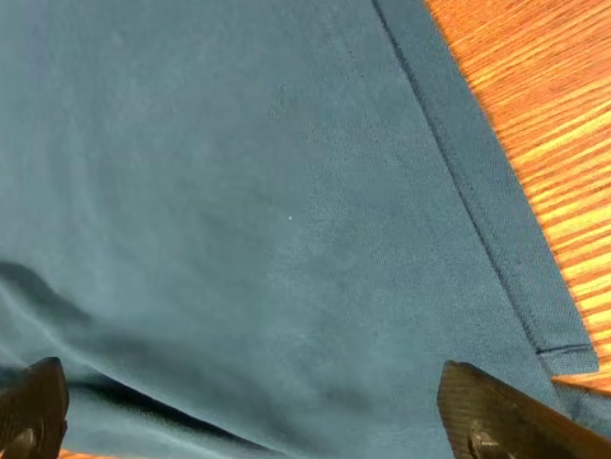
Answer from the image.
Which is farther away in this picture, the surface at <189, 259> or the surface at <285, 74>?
the surface at <189, 259>
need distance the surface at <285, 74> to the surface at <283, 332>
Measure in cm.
around 13.9 cm
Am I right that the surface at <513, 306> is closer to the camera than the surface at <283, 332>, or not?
yes
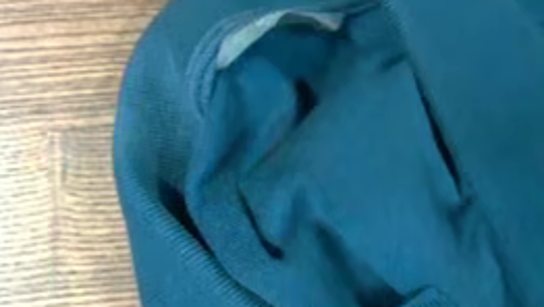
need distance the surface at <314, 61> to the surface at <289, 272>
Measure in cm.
around 6.6 cm
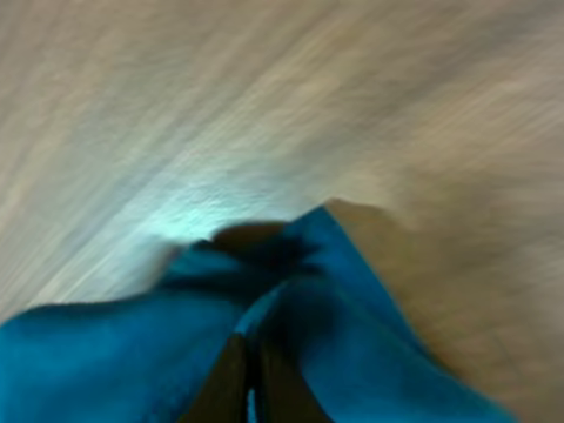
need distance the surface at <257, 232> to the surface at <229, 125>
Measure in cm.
around 4.7 cm
